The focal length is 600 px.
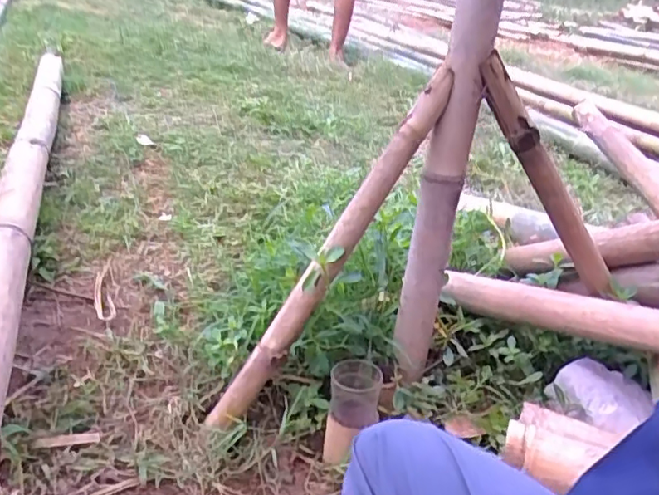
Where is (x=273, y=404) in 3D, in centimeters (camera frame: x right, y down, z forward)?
(-8.3, 23.1, 87.7)

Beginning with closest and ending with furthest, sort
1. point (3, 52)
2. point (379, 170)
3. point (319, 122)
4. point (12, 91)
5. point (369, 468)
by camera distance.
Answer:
1. point (369, 468)
2. point (379, 170)
3. point (319, 122)
4. point (12, 91)
5. point (3, 52)

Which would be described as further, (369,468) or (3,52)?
(3,52)

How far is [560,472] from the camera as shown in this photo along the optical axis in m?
0.723

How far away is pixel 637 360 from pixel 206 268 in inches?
27.98

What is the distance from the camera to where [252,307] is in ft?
2.928

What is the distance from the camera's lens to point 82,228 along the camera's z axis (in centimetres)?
112.3

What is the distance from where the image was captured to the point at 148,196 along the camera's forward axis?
127.5cm

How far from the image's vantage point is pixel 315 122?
175.0cm

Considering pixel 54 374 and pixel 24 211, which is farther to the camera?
pixel 24 211

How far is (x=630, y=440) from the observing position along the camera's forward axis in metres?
0.327

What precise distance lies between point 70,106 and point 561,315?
1.533 m

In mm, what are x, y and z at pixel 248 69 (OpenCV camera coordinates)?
(-290, -637, 2132)

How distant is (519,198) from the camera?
59.00 inches

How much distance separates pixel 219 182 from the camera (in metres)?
1.357

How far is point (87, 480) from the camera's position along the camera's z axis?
72.8 cm

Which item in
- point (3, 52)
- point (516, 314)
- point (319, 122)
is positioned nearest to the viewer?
point (516, 314)

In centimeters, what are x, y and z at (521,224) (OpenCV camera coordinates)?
(40.4, -4.8, 125.1)

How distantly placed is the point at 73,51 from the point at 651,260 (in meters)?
2.107

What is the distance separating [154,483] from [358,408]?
10.78 inches

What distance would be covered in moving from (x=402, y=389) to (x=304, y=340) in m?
0.156

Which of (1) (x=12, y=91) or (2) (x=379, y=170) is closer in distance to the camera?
(2) (x=379, y=170)

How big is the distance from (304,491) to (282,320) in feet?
0.736
